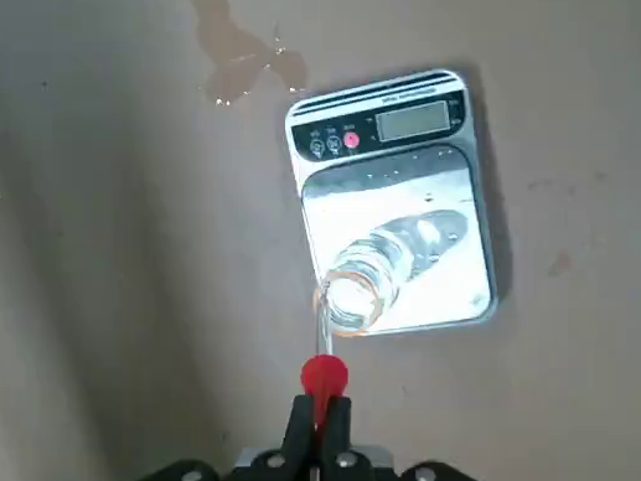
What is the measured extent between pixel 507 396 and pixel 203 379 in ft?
0.990

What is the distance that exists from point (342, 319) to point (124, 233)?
11.40 inches

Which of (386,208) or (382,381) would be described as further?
(382,381)

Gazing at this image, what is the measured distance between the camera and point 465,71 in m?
0.370

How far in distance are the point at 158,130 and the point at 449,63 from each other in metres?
0.268

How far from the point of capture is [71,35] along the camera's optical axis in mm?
462

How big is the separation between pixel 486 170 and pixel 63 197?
0.414 metres

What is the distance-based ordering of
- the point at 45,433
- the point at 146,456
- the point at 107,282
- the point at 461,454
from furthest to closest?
1. the point at 45,433
2. the point at 146,456
3. the point at 107,282
4. the point at 461,454

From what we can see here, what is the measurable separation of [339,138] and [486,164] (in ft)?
0.396

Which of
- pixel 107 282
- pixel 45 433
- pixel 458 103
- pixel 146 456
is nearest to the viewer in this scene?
pixel 458 103

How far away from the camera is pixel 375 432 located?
461 millimetres

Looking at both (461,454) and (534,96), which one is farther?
(461,454)

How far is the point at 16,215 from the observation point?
1.726 ft

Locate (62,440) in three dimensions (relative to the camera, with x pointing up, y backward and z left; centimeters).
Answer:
(-23.9, -58.2, 30.6)

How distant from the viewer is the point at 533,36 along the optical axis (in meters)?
0.351

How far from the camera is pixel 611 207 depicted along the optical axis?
0.359m

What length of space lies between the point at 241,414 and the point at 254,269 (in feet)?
0.527

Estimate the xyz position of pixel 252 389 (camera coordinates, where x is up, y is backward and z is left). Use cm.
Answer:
(-15.2, -49.0, 6.9)

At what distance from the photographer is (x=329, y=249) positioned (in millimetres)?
396

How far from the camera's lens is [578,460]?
40.9 centimetres

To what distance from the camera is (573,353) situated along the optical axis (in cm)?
39.1

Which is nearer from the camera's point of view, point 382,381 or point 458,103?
point 458,103

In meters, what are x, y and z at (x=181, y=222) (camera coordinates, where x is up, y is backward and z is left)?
(0.017, -0.471, 0.133)
